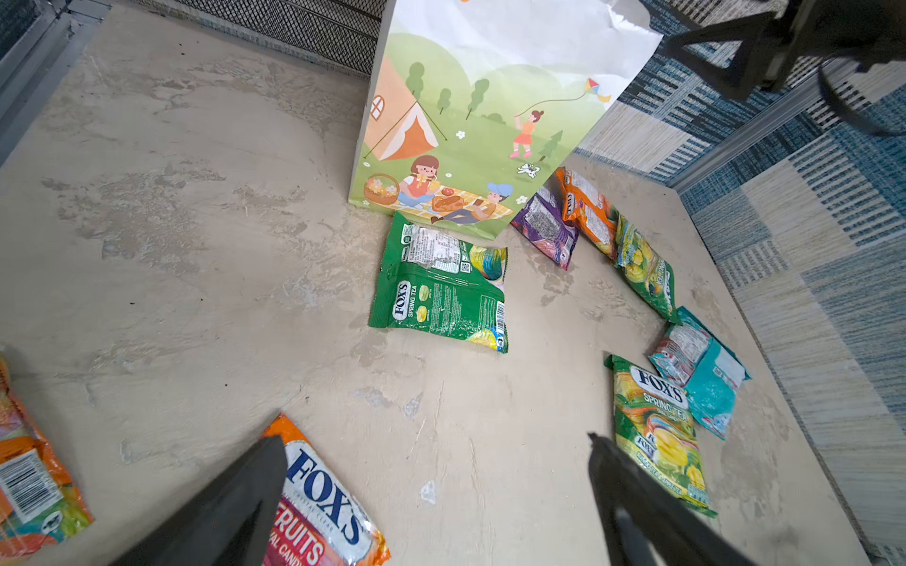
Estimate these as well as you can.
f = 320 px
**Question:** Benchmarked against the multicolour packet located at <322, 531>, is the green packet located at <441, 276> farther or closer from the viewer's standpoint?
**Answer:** farther

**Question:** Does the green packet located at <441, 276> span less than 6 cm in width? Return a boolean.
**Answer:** false

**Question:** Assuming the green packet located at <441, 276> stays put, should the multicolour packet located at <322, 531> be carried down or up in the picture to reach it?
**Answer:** up

